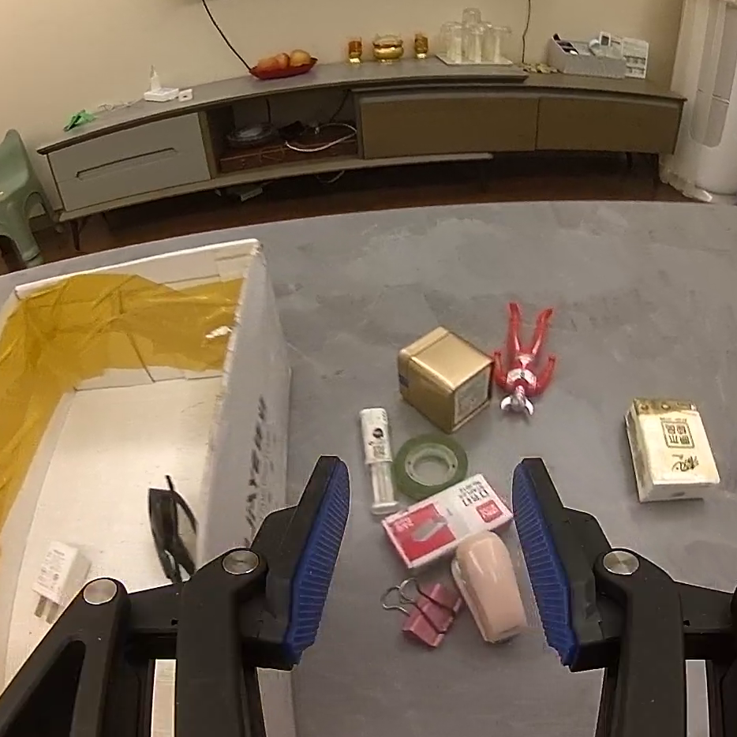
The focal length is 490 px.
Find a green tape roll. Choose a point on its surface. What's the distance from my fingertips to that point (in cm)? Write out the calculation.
Where the fingertips would meet: pixel (428, 470), depth: about 13.1 cm
Green tape roll: pixel (427, 462), depth: about 31.9 cm
Forward = object depth - fingertip depth = 31.9 - 13.1 = 18.8 cm
Right of the fingertips: about -0.1 cm
Down from the fingertips: about 4.5 cm
Distance = sqrt(forward^2 + right^2 + down^2) = sqrt(18.8^2 + (-0.1)^2 + 4.5^2) = 19.3 cm
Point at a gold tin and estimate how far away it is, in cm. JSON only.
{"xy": [444, 373], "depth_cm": 31.8}
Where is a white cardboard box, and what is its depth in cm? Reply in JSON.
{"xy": [124, 430], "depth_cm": 33.1}
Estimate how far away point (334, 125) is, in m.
1.58
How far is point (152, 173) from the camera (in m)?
1.34
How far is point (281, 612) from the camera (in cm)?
6.9
